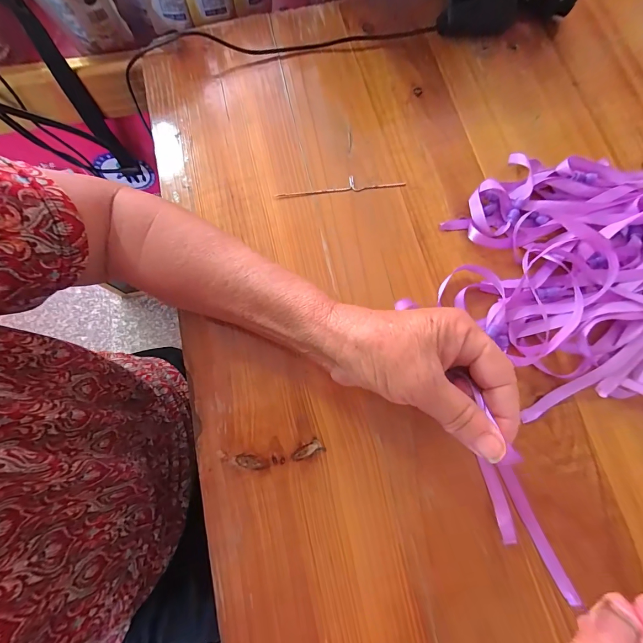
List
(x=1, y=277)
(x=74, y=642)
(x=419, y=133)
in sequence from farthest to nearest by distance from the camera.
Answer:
(x=419, y=133), (x=74, y=642), (x=1, y=277)

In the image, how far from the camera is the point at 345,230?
291 millimetres

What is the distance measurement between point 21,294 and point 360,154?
0.29 m

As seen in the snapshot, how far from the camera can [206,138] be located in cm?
32.6

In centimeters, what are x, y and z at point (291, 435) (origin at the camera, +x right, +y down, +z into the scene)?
(-2.4, 9.1, 25.5)

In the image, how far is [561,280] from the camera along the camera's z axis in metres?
0.28

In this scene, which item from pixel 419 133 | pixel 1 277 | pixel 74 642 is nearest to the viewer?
pixel 1 277

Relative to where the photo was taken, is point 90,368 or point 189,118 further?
point 189,118

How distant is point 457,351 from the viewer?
0.587 ft

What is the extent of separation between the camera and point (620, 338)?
0.835 ft

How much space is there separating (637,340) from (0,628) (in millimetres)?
468

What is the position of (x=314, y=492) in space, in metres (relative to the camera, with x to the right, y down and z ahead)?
(-0.005, 0.131, 0.246)

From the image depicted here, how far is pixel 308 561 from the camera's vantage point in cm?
23.6

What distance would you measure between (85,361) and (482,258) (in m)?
0.36

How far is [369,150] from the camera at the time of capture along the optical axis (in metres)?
0.31

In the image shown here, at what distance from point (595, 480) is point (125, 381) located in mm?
430

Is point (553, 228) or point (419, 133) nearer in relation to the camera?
point (553, 228)

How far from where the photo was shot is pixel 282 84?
1.099 feet

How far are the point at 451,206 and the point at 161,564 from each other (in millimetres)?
466

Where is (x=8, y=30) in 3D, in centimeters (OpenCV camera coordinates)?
(-37.0, -34.4, 37.7)

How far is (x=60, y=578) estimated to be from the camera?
231 mm

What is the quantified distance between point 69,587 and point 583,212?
50.8 cm

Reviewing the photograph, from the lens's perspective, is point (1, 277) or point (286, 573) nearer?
point (1, 277)
